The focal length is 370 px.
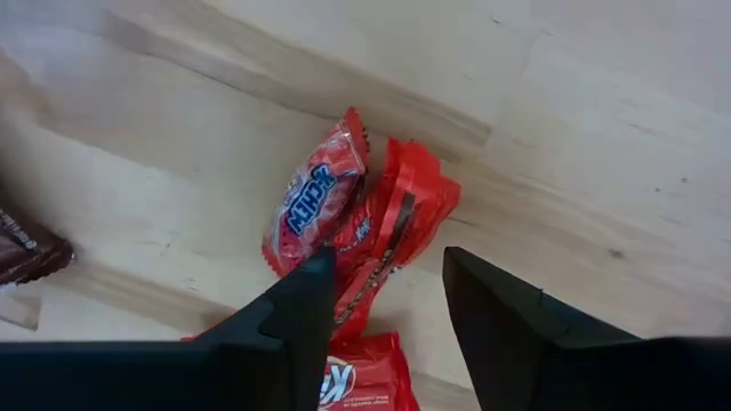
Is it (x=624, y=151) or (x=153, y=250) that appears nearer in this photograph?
(x=624, y=151)

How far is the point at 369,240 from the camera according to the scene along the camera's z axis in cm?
10.9

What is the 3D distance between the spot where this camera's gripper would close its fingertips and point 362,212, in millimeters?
20

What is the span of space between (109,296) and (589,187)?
18.9cm

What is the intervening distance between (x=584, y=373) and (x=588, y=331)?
0.037ft

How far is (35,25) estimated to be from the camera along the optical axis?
119 mm

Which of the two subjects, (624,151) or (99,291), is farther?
(99,291)

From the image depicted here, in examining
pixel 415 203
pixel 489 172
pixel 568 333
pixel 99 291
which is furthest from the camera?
pixel 99 291

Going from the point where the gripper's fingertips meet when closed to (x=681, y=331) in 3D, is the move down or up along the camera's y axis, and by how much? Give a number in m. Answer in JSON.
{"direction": "down", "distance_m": 0.030}

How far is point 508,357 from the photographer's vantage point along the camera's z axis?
0.236ft

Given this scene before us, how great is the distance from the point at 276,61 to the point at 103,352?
104mm

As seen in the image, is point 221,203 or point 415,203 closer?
point 415,203

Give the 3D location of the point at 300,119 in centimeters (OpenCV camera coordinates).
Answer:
(-2.1, -3.0, 12.4)

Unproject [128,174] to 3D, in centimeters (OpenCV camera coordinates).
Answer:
(-8.6, -1.2, 13.3)

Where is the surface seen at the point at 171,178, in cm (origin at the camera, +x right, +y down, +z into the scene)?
(-7.0, -1.0, 13.3)

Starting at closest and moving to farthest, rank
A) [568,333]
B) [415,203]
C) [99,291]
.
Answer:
[568,333]
[415,203]
[99,291]

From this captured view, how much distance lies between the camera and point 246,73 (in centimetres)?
12.0

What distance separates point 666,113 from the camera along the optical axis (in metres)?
0.117

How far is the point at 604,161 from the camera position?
0.404 ft

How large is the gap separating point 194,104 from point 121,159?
3.5 cm

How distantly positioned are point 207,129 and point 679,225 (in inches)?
6.60

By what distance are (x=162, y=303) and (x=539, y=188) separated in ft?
0.498

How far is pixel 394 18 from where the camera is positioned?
11.3 cm

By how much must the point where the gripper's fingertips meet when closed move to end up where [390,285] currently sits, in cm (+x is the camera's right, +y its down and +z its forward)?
(-0.1, 1.2, 3.3)

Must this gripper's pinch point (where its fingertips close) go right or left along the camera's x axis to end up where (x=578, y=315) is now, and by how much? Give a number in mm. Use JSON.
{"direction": "right", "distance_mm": 29}

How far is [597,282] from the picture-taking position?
0.450 feet

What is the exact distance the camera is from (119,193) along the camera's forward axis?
0.136 meters
